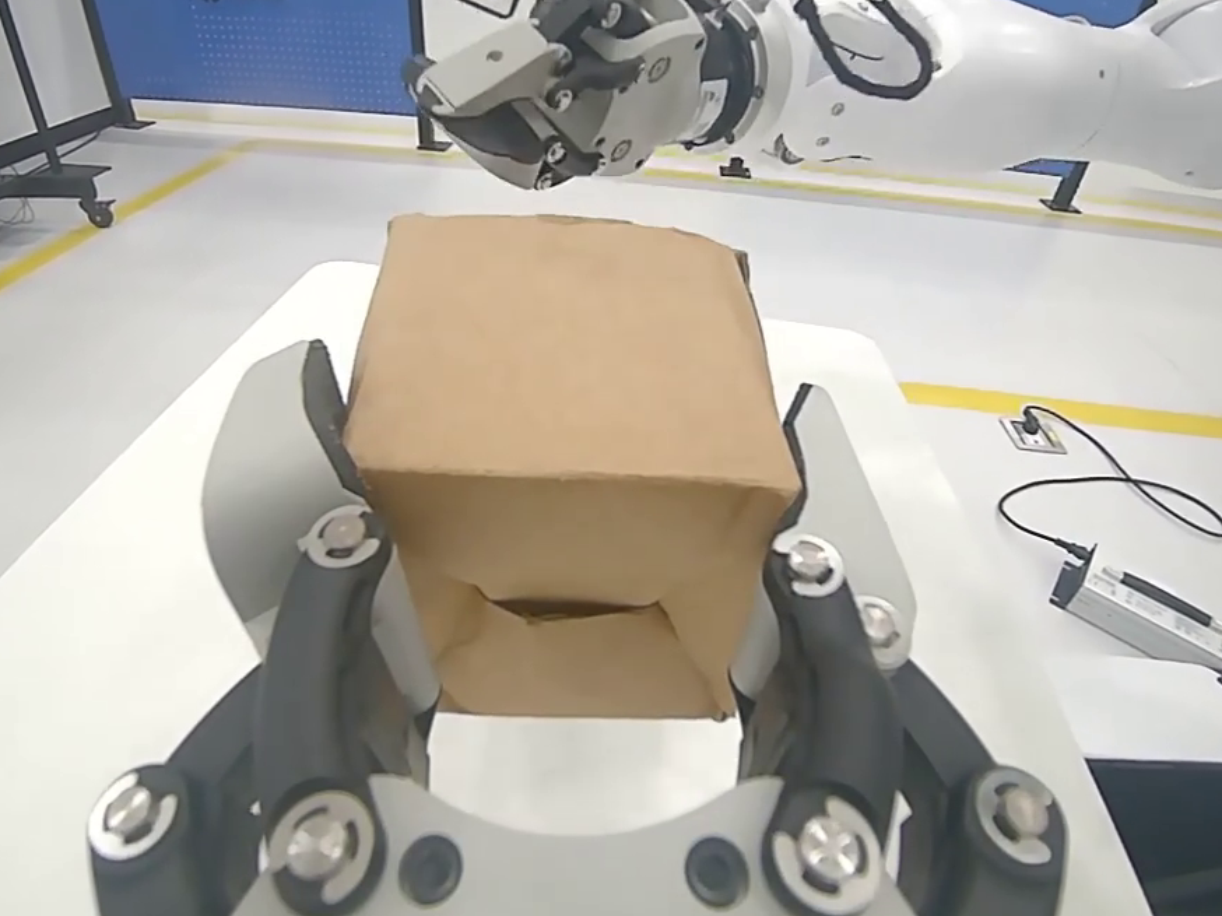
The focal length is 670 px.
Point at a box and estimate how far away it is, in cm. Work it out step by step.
Location: (569, 446)
Edges: (356, 463), (795, 470)
Size in the image = √((795 - 356)² + (470 - 463)²) = 439 px
Actual size ≈ 6.2 cm
Depth = focal length · actual size / size in the image = 670 · 6.2 / 439 = 9.5 cm
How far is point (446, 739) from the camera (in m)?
0.31
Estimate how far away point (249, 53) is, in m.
2.96
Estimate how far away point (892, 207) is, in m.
2.83
